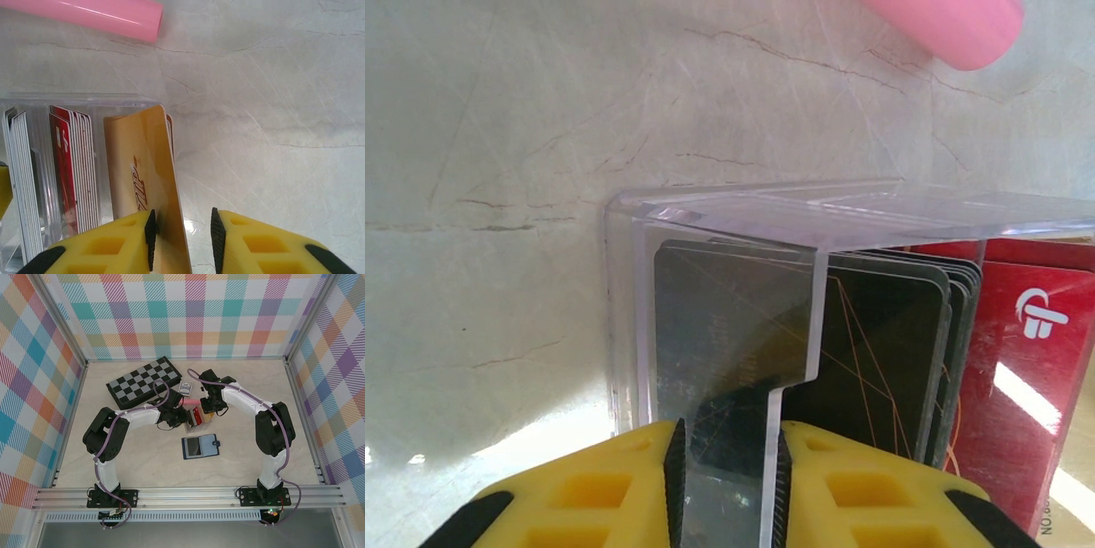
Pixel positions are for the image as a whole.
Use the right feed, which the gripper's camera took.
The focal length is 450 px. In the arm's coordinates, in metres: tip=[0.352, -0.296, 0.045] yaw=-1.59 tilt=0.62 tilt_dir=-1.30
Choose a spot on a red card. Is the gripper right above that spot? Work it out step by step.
Red card: pixel (1032, 365)
Where the gripper would land: (727, 444)
Error right in the picture ≈ 0.055 m
Error up in the picture ≈ 0.016 m
Picture right, in the arm's axes = (cos(yaw), sin(yaw)) = (cos(-1.59), sin(-1.59)) = (-0.019, -1.000)
Picture up, in the arm's axes = (-sin(yaw), cos(yaw)) = (1.000, -0.019)
Move = error right * picture right + error up * picture up = 0.055 * (-0.019, -1.000) + 0.016 * (1.000, -0.019) = (0.015, -0.055) m
New position = tip + move = (0.352, -0.296) + (0.015, -0.055) = (0.367, -0.351) m
Length of the move = sqrt(0.015^2 + (-0.055)^2) = 0.057 m
Lined up (within 0.02 m)? 0.057 >= 0.02, so no
